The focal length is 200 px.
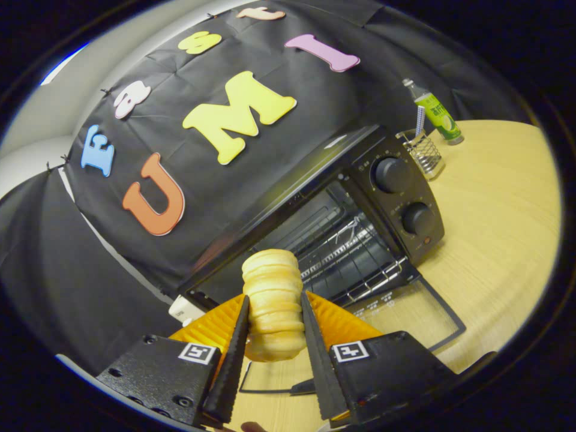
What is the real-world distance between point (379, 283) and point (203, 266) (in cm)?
20.0

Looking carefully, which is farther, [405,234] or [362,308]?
[362,308]

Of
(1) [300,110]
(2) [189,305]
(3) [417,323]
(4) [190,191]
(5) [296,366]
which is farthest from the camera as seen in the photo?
(4) [190,191]

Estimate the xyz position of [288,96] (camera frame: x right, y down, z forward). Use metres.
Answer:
(0.010, -0.449, 0.529)

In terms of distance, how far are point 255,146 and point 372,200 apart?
0.507 meters

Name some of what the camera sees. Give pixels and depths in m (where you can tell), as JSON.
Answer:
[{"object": "green bottle", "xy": [435, 114]}, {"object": "wire rack", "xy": [343, 252]}, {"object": "ridged bread roll", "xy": [273, 300], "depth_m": 0.122}, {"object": "mesh holder", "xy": [424, 154]}, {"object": "wooden table", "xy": [498, 203]}, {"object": "toaster oven", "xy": [368, 203], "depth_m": 0.166}]

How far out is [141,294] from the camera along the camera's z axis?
623mm

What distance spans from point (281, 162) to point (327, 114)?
23.1 cm

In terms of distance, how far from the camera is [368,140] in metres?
0.145

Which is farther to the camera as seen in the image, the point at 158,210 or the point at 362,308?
the point at 158,210

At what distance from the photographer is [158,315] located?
0.613 metres

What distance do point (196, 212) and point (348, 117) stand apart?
0.622 m

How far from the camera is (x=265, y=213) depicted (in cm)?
17.2

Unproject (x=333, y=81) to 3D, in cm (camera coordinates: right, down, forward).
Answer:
(15.9, -51.5, 49.1)

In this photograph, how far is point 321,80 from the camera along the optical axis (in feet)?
1.626

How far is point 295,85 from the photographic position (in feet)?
1.690

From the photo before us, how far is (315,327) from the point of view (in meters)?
0.088

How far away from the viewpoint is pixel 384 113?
1.675 feet
